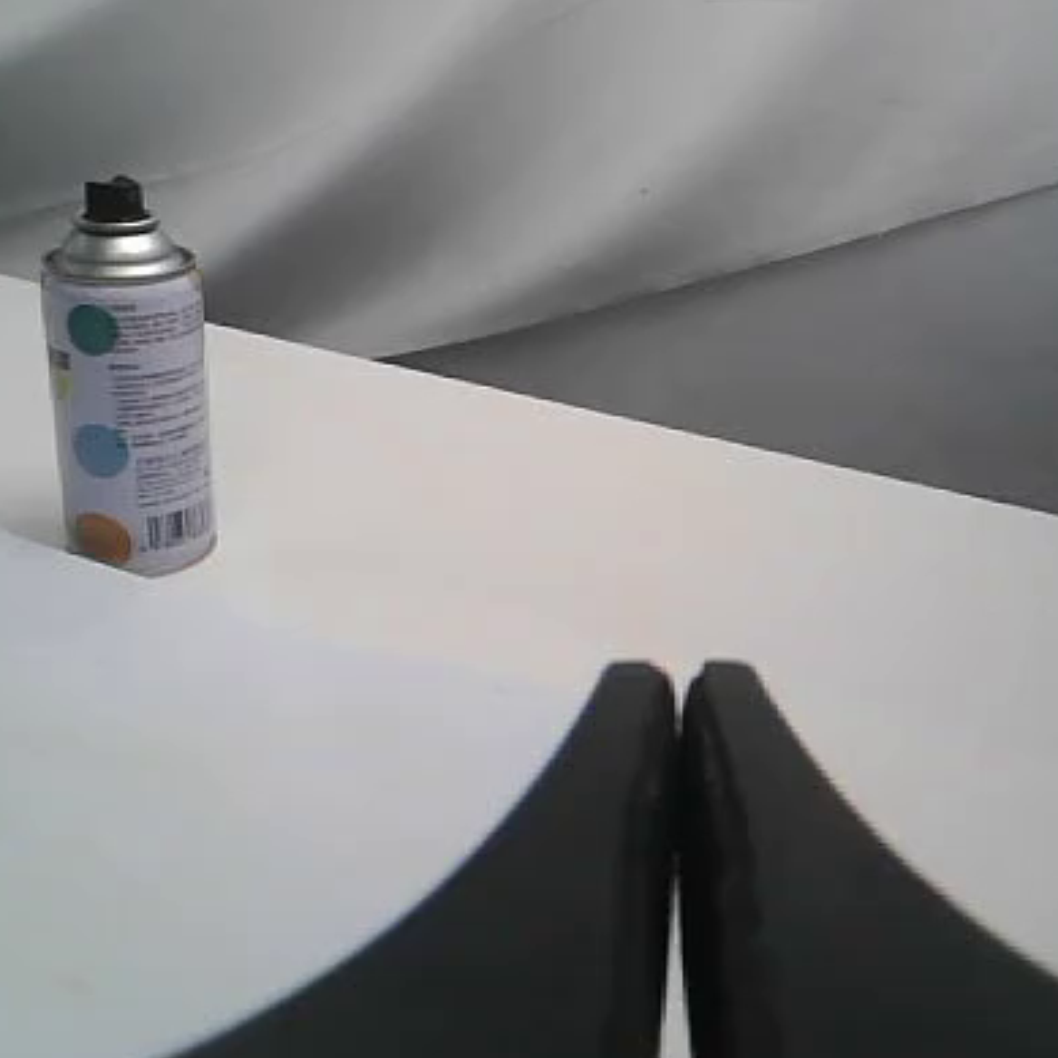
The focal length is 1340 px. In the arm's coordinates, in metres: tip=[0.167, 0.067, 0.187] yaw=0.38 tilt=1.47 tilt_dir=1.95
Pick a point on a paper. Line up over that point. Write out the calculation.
Paper: at (91, 781)
Where the gripper would land: below the picture
Gap right in the picture ≈ -0.168 m
Gap up in the picture ≈ 0.252 m
Picture right, in the arm's axes = (cos(yaw), sin(yaw)) = (cos(0.38), sin(0.38)) = (0.929, 0.371)
Picture up, in the arm's axes = (-sin(yaw), cos(yaw)) = (-0.371, 0.929)
Move = gap right * picture right + gap up * picture up = -0.168 * (0.929, 0.371) + 0.252 * (-0.371, 0.929) = (-0.250, 0.172) m
Goal = tip + move = (0.167, 0.067) + (-0.250, 0.172) = (-0.083, 0.239) m
Length of the move = sqrt((-0.250)^2 + 0.172^2) = 0.303 m
Lined up to begin with (within 0.02 m)? 0.303 >= 0.02, so no
